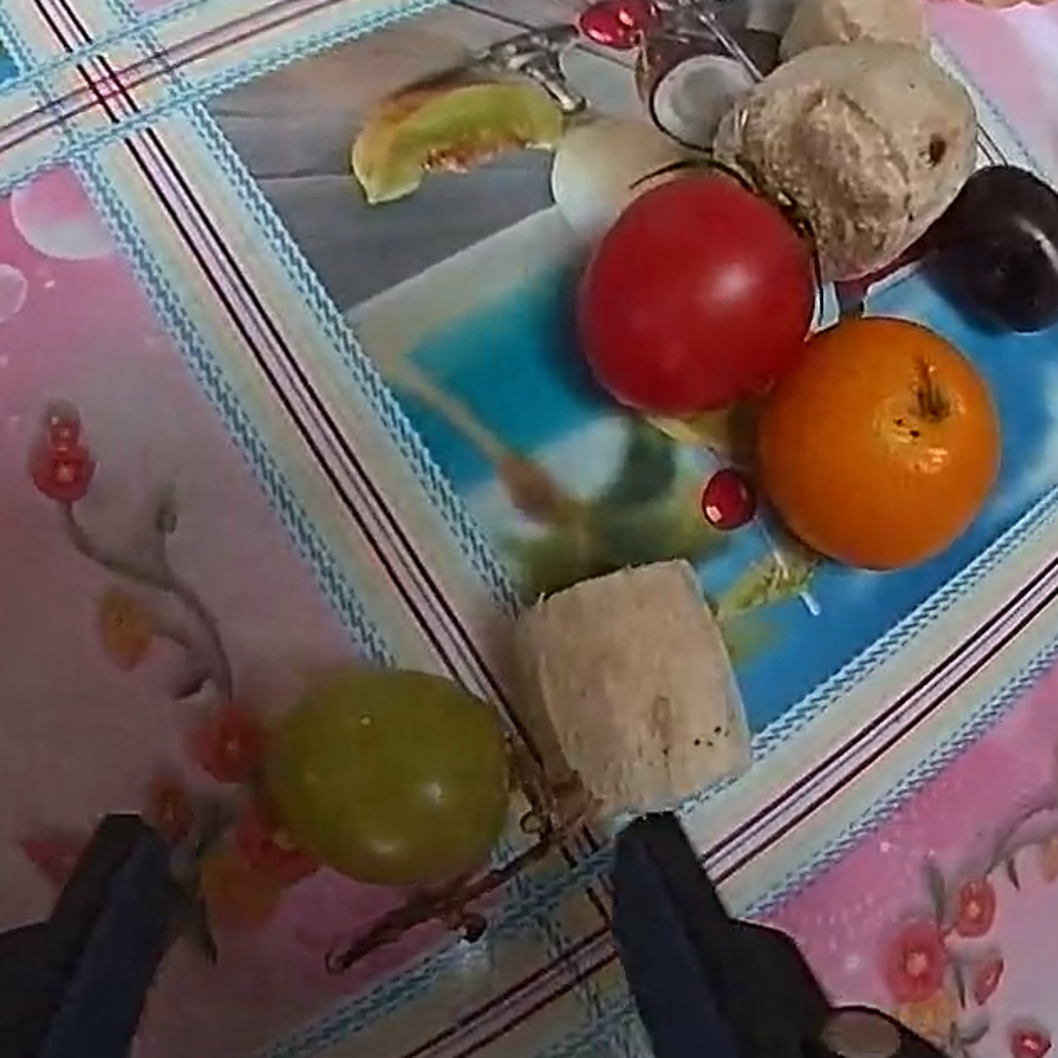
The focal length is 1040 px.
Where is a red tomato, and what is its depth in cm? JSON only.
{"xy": [693, 297], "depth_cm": 12.5}
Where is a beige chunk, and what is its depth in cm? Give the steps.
Pixel: (627, 674)
Opposite edges: (591, 581), (679, 800)
Apparent span = √((679 − 591)² + (800 − 581)²) = 236 px
True span ≈ 2.8 cm
Depth = focal length × true span ÷ apparent span = 1040 × 2.8 ÷ 236 = 12.3 cm
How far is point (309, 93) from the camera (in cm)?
15.4
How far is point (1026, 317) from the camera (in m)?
0.146
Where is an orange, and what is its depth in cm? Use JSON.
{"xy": [879, 433], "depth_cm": 12.1}
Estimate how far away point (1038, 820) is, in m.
0.138
